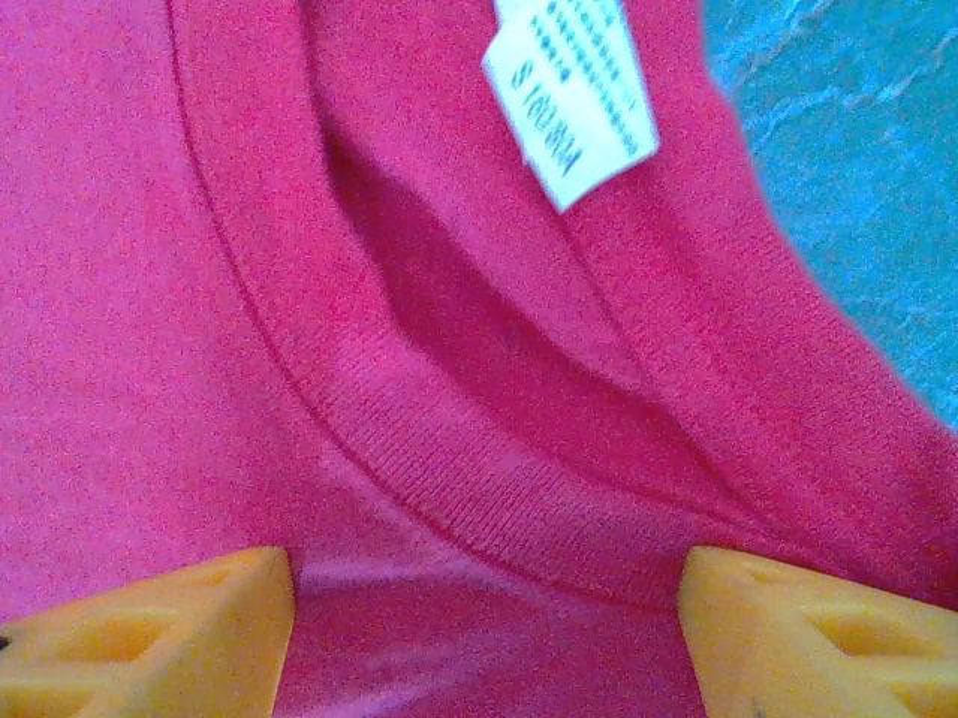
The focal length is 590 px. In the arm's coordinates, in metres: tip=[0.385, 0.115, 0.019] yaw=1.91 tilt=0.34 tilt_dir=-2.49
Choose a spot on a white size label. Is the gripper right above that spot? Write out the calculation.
White size label: pixel (569, 97)
Going straight down, the gripper lands at: (487, 574)
Gap right in the image ≈ 0.012 m
Gap up in the image ≈ 0.069 m
Image right, in the arm's axes = (cos(yaw), sin(yaw)) = (cos(1.91), sin(1.91)) = (-0.333, 0.943)
Image up, in the arm's axes = (-sin(yaw), cos(yaw)) = (-0.943, -0.333)
Move = gap right × image right + gap up × image up = 0.012 × (-0.333, 0.943) + 0.069 × (-0.943, -0.333) = (-0.069, -0.012) m
Target = tip + move = (0.385, 0.115) + (-0.069, -0.012) = (0.316, 0.103) m
Length of the move = √((-0.069)² + (-0.012)²) = 0.070 m
Lined up (within 0.02 m)? 0.070 ≥ 0.02, so no
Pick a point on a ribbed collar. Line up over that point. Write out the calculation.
Ribbed collar: pixel (451, 464)
Going straight down, the gripper lands at: (487, 574)
Gap right in the image ≈ -0.005 m
Gap up in the image ≈ 0.020 m
Image right, in the arm's axes = (cos(yaw), sin(yaw)) = (cos(1.91), sin(1.91)) = (-0.333, 0.943)
Image up, in the arm's axes = (-sin(yaw), cos(yaw)) = (-0.943, -0.333)
Move = gap right × image right + gap up × image up = -0.005 × (-0.333, 0.943) + 0.020 × (-0.943, -0.333) = (-0.017, -0.011) m
Target = tip + move = (0.385, 0.115) + (-0.017, -0.011) = (0.368, 0.104) m
Length of the move = √((-0.017)² + (-0.011)²) = 0.02025 m
Lined up before moving (within 0.02 m)? 0.02025 ≥ 0.02, so no
